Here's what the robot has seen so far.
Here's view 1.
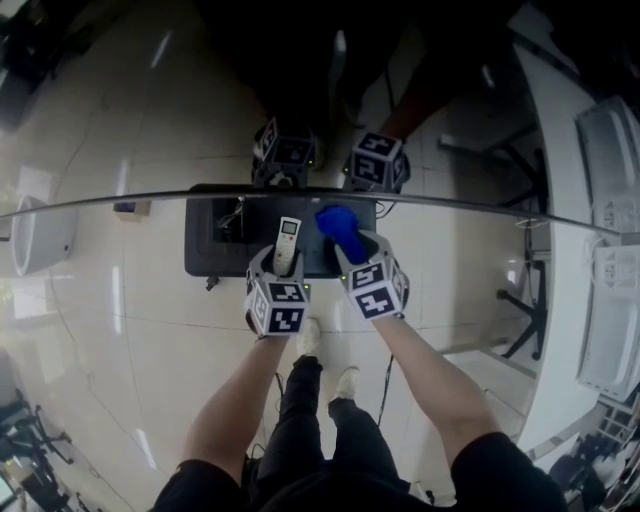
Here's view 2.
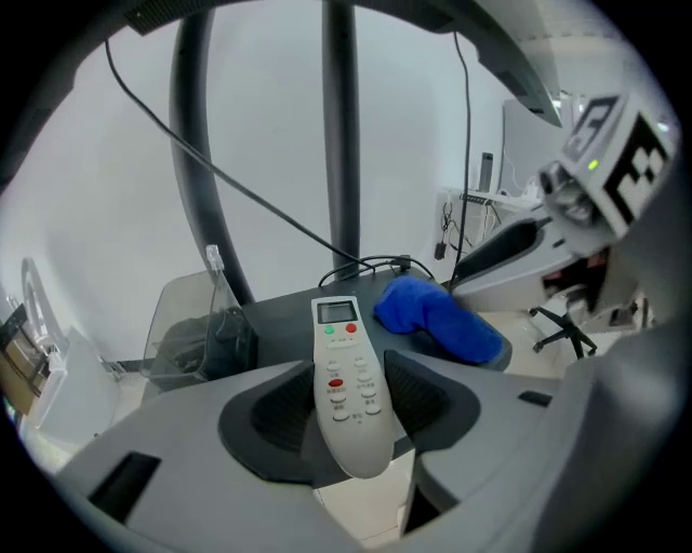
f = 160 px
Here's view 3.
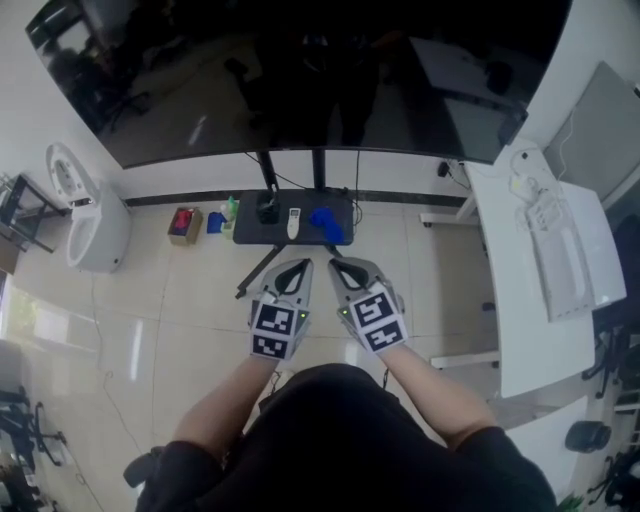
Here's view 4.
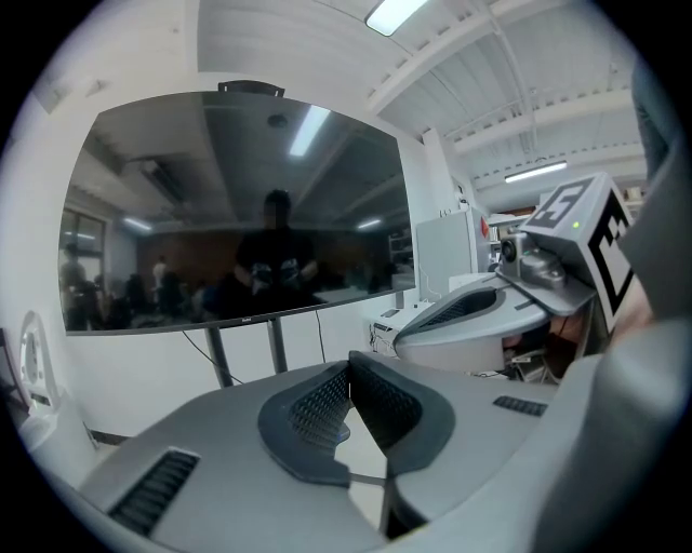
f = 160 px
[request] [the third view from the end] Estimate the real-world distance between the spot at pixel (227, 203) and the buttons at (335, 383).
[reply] 619mm.
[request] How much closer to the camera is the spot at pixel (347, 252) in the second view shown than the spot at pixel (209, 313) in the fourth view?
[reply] 44mm.
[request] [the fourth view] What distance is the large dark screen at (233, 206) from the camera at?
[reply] 332mm.
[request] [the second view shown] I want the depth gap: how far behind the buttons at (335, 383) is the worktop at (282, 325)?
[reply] 122mm.
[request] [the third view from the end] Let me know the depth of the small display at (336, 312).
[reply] 119mm.
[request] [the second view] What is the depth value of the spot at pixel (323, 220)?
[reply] 603mm.
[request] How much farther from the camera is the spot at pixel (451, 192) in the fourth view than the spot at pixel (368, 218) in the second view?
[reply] 1082mm.
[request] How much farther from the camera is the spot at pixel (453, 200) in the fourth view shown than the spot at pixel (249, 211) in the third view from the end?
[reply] 1249mm.
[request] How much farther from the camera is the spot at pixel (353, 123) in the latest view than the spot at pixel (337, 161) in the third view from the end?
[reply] 312mm.
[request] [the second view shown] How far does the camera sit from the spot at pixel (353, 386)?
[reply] 80mm.
